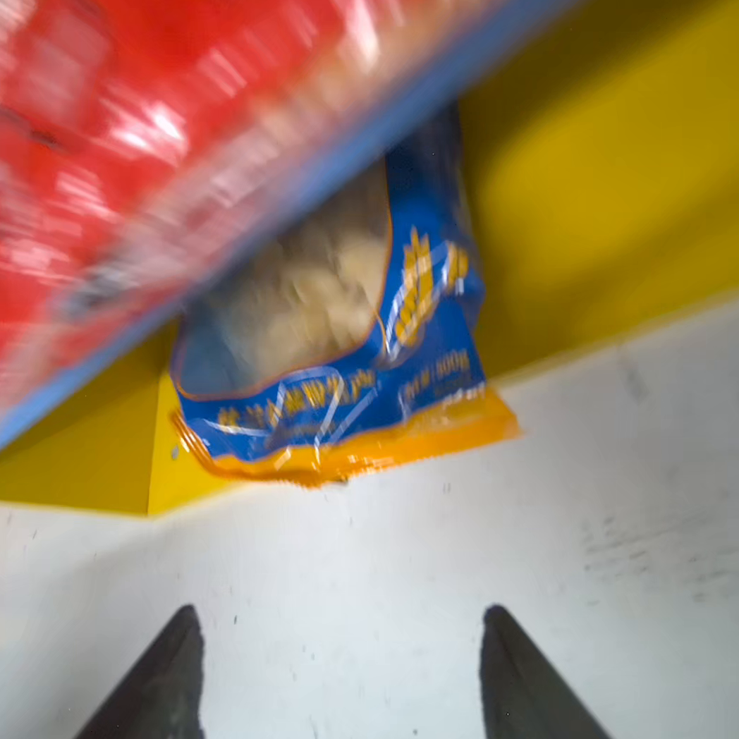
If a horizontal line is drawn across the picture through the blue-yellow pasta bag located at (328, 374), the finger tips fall below it.
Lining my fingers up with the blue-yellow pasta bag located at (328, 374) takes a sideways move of 0.4 cm to the left.
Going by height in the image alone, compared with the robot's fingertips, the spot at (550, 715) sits lower.
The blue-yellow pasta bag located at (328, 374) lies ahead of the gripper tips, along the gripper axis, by 11.0 cm.
